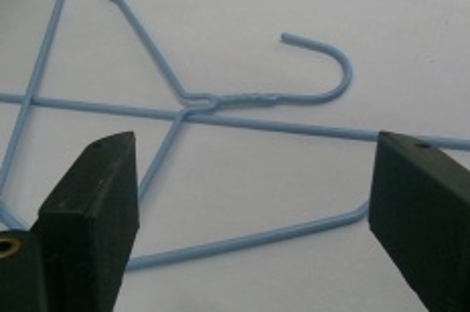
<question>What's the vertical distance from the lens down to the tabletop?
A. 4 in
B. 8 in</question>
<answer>B</answer>
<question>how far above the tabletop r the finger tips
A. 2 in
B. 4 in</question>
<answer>B</answer>
